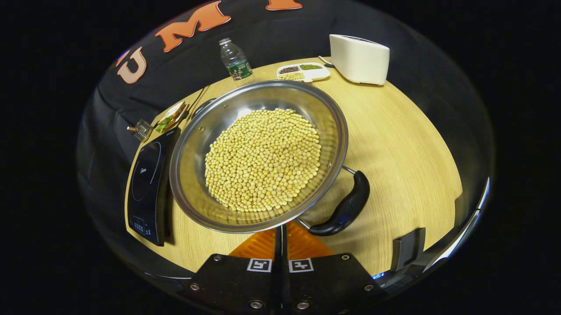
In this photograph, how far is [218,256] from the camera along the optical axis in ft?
0.203

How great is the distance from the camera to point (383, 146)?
0.181 metres

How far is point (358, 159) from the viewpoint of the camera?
183 mm

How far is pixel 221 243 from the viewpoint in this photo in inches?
6.40

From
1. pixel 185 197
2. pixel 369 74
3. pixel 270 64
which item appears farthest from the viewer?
pixel 270 64

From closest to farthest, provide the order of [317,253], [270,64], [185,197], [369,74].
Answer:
[317,253] < [185,197] < [369,74] < [270,64]

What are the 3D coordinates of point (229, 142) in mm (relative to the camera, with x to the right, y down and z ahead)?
(-86, -35, 220)

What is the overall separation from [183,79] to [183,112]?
30.5 cm

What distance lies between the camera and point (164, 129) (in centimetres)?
37.7

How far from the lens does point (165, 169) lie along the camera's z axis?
22.0 cm

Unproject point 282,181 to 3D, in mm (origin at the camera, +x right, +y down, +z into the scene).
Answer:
(2, 29, 171)

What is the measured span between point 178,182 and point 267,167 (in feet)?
0.451

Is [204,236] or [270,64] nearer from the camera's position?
[204,236]

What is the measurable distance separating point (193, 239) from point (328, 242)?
218 millimetres

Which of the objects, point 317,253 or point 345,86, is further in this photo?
point 345,86

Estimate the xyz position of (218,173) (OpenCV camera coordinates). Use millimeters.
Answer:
(-96, 22, 199)

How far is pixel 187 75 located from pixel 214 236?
77.8cm

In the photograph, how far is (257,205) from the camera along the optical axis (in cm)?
16.2

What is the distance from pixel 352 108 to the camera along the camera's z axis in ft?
0.773

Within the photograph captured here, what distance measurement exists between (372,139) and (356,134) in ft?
0.093

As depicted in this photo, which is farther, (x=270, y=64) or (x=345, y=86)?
(x=270, y=64)

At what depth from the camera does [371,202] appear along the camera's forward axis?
147 mm

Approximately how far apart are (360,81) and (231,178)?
37.4cm
